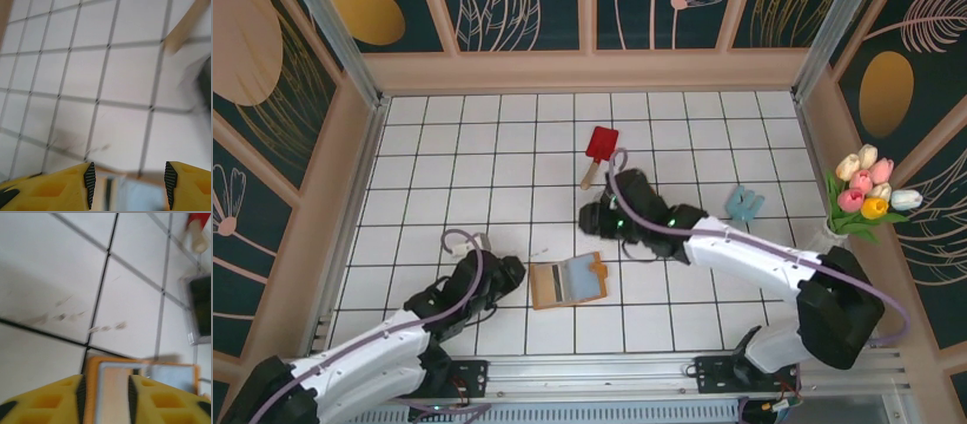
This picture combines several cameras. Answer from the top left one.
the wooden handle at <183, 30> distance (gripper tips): 0.182 m.
